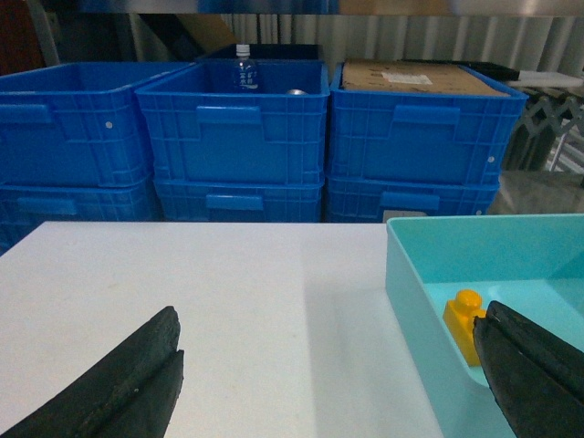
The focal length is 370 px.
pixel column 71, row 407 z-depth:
66 mm.
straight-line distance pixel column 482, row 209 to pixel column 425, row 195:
118 mm.
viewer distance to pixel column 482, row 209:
695 mm.
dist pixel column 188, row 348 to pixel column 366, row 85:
548 mm.
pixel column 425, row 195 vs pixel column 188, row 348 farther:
Pixel column 425, row 195.
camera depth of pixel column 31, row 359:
394 mm.
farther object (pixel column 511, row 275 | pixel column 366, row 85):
Pixel column 366, row 85.
